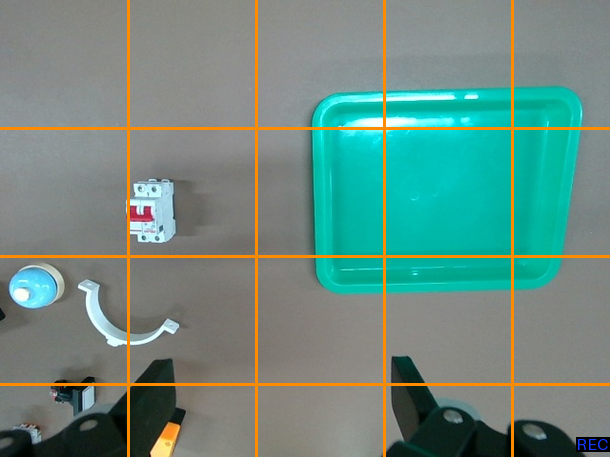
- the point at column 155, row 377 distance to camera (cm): 13.1
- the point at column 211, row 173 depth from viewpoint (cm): 50.1
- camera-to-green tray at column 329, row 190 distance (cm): 48.9
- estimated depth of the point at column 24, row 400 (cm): 60.0
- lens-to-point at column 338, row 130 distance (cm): 48.3
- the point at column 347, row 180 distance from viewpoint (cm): 50.0
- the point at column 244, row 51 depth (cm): 46.1
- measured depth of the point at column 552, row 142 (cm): 47.4
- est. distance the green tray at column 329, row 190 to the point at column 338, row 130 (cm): 7.9
